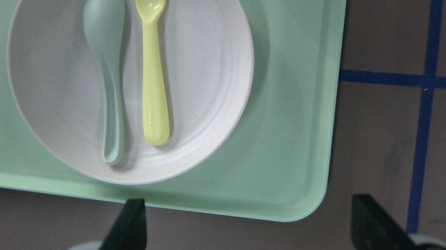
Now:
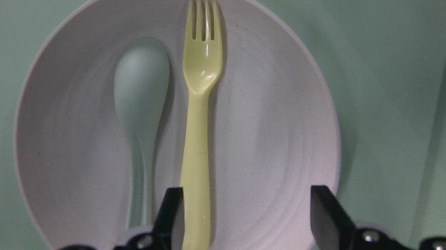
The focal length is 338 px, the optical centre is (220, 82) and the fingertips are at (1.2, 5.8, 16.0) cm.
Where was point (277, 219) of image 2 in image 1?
[217, 109]
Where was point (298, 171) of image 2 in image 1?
[229, 71]
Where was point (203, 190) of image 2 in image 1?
[161, 94]
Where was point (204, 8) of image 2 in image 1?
out of view
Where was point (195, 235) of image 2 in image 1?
[158, 129]
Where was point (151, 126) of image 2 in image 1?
[115, 50]
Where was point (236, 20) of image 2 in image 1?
out of view
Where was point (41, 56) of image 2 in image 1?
[23, 2]
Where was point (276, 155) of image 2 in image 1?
[212, 63]
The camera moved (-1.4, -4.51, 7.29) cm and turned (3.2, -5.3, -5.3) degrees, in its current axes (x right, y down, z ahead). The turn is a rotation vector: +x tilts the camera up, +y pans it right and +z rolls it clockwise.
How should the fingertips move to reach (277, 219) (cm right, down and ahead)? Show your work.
In image 1: (217, 109)
Lens distortion: small
Without the rotation = (217, 109) rotated by (-3.2, 5.3, 5.3) degrees = (245, 129)
Parallax in y = 129 - 219 = -90 px
Pixels from centre = 129 - 82 = 47 px
Depth = (focal length * move down - pixels from centre * move ahead) / parallax = (338 * (-4.51) - 47 * 7.29) / (-90) = (-1524.38 - 342.63) / (-90) = -1867.01 / (-90) = 20.7 cm
Right of the camera = (x - centre x) * depth / focal length = (277 - 220) * 20.7 / 338 = 3.5 cm
Down from the camera = (y - centre y) * depth / focal length = (219 - 82) * 20.7 / 338 = 8.4 cm
Offset = (right, down, depth) - fingertips = (3.5, 8.4, 20.7) - (1.2, 5.8, 16.0) = (2.3, 2.6, 4.7) cm
Between the fingers? no
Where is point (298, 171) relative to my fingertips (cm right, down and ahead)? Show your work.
In image 1: (229, 71)
Lens distortion: small
Without the rotation = (229, 71) rotated by (-3.2, 5.3, 5.3) degrees = (261, 92)
Parallax in y = 92 - 171 = -79 px
Pixels from centre = 92 - 82 = 10 px
Depth = (focal length * move down - pixels from centre * move ahead) / parallax = (338 * (-4.51) - 10 * 7.29) / (-79) = (-1524.38 - 72.9) / (-79) = -1597.28 / (-79) = 20.2 cm
Right of the camera = (x - centre x) * depth / focal length = (298 - 220) * 20.2 / 338 = 4.7 cm
Down from the camera = (y - centre y) * depth / focal length = (171 - 82) * 20.2 / 338 = 5.3 cm
Offset = (right, down, depth) - fingertips = (4.7, 5.3, 20.2) - (1.2, 5.8, 16.0) = (3.5, -0.5, 4.2) cm
Between the fingers? no
